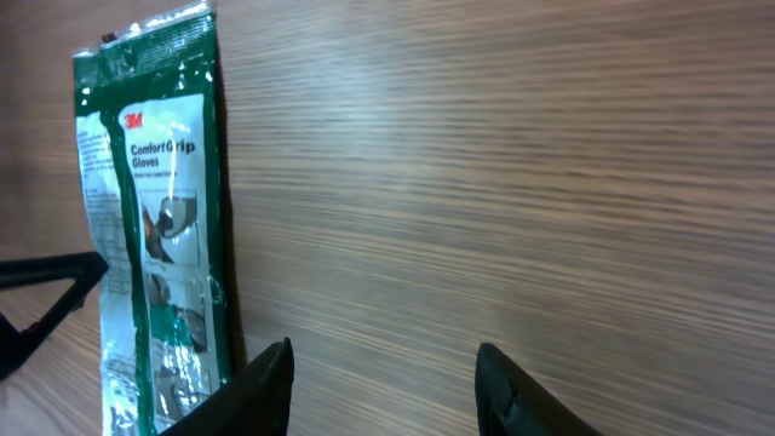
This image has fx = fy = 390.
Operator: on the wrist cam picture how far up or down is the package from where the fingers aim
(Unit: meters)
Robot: 0.034 m up
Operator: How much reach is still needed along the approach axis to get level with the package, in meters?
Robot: about 0.152 m
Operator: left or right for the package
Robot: left
